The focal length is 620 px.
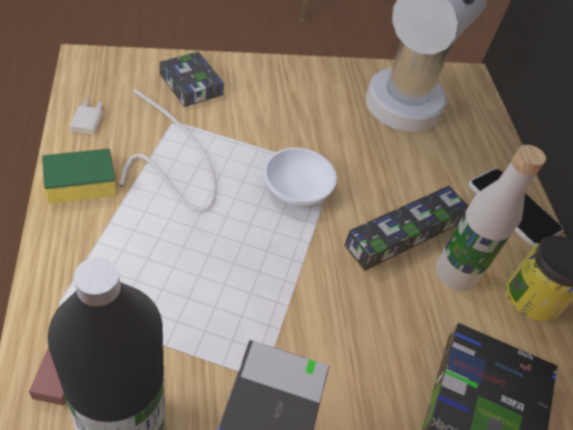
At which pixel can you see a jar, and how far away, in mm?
[550, 278], 768 mm

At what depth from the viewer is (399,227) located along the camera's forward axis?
0.85 metres

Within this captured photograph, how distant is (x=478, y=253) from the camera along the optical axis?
30.60 inches

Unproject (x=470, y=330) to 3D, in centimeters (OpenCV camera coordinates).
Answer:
(22.4, 14.0, 76.5)

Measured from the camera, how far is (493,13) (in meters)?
2.50

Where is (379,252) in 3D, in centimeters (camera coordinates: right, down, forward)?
(12.1, 4.9, 81.9)

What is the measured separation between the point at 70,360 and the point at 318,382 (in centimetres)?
18.3

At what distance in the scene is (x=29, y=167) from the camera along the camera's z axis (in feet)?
5.49

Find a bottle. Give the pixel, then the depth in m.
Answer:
(488, 223), 0.738 m

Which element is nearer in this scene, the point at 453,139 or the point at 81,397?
the point at 81,397

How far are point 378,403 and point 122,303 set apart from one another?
0.39 metres

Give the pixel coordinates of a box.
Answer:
[405,227]

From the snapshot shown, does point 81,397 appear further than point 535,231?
No

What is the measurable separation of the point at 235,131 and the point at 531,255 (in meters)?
0.47

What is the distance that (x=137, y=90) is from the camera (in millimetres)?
990

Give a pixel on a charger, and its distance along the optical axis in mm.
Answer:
(87,118), 928 mm

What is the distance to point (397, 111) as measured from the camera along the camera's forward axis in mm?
1005

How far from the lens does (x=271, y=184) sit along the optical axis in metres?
0.90

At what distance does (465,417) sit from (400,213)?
0.941ft

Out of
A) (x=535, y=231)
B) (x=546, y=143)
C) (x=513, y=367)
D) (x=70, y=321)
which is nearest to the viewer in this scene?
(x=70, y=321)

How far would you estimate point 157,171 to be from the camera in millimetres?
893
